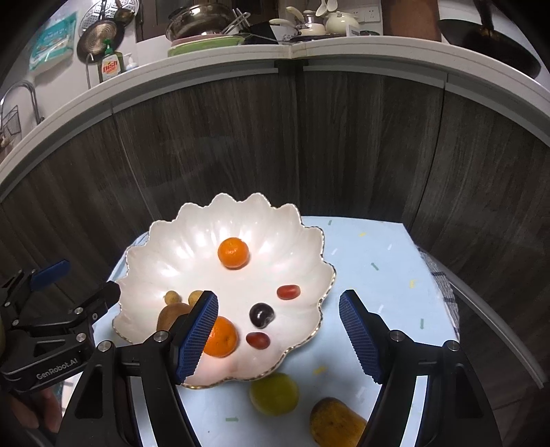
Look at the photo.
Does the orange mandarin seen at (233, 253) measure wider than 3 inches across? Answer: no
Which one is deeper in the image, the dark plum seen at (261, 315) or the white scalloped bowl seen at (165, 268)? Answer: white scalloped bowl
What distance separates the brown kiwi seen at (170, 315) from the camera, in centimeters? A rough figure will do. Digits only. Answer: 19
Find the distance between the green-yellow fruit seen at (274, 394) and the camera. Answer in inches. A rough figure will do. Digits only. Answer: 6
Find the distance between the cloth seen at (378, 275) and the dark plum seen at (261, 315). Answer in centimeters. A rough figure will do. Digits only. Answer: 18
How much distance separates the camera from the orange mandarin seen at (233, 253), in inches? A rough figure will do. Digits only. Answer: 11
